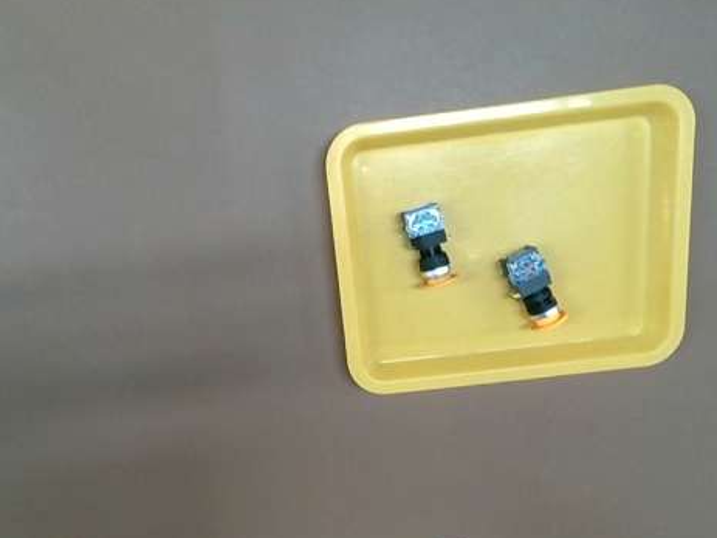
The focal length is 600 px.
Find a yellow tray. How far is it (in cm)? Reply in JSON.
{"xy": [579, 177], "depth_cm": 57.4}
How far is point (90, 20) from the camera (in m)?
0.550
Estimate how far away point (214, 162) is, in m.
0.582
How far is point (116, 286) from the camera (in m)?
0.620
